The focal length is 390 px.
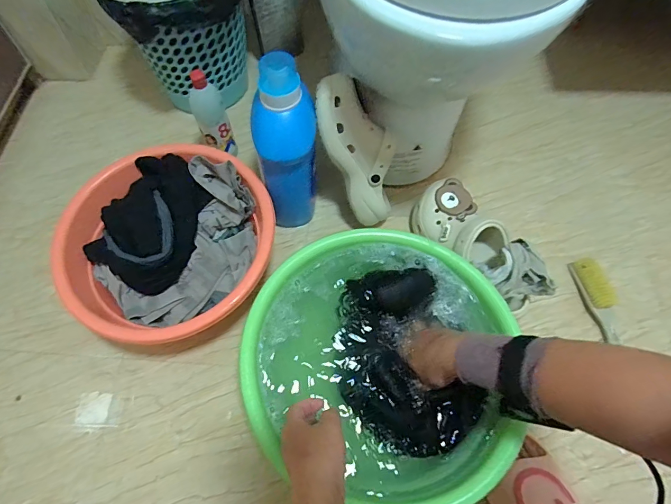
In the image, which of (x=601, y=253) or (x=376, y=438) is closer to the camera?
(x=376, y=438)

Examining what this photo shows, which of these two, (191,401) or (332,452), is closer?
(332,452)

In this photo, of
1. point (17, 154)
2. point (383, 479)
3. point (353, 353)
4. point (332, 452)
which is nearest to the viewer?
point (332, 452)

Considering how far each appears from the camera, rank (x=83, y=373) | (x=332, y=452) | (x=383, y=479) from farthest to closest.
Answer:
1. (x=83, y=373)
2. (x=383, y=479)
3. (x=332, y=452)

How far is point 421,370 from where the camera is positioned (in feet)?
1.675

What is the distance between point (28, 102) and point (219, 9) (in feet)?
1.712

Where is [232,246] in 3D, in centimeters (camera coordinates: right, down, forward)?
(-18.0, -0.9, 65.3)

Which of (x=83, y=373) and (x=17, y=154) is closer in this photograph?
(x=83, y=373)

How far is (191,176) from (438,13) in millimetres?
437

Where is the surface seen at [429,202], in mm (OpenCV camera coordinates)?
(162, -87, 697)

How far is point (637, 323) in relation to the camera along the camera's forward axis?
0.680m

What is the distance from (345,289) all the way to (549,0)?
1.319 ft

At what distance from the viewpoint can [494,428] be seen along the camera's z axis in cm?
49.6

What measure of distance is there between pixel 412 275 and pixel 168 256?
369 millimetres

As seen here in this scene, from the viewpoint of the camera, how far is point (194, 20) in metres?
0.629

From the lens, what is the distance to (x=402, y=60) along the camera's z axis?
497 mm

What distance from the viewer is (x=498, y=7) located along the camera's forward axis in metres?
0.397

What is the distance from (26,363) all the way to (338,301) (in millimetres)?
530

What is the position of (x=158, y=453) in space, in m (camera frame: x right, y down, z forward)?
(-0.267, 0.303, 0.554)

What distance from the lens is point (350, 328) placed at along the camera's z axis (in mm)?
554

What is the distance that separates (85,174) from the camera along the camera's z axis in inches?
29.24

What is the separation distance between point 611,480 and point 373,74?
672mm

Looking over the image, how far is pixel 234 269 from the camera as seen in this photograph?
0.651 m
